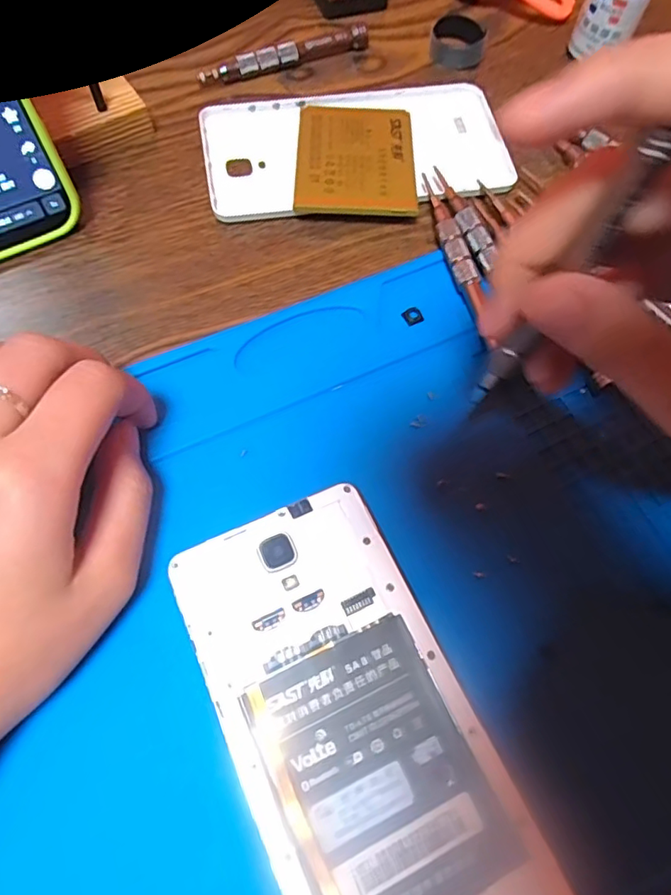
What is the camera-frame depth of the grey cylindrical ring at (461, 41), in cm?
30.1
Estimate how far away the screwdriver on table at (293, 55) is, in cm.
29.0
